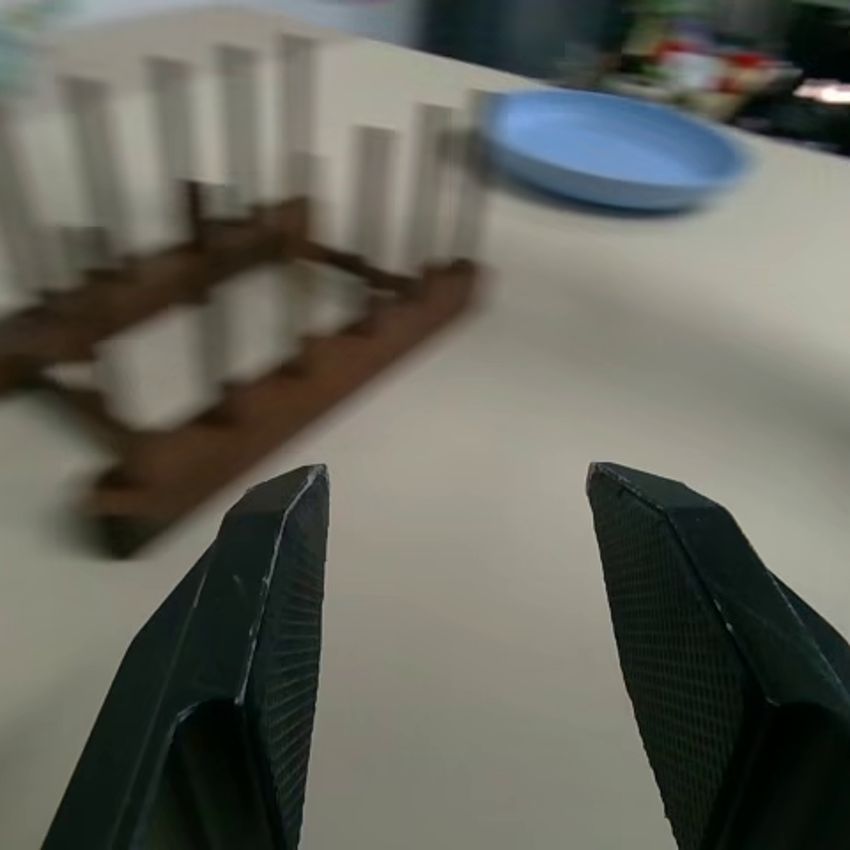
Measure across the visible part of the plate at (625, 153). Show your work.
Actual span ≈ 17.7 cm
Endpoints: (486, 128), (742, 174)
Span in pixels = √((742 − 486)² + (174 − 128)²) = 260 px
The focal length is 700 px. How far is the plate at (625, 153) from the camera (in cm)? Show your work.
Distance from the camera = focal length × actual span ÷ span in pixels = 700 × 17.7 ÷ 260 = 47.7 cm
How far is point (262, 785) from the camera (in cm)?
6.4
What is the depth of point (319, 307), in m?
0.318
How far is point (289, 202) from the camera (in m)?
0.352
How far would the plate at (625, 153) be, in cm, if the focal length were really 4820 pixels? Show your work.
Distance from the camera = focal length × actual span ÷ span in pixels = 4820 × 17.7 ÷ 260 = 328.1 cm
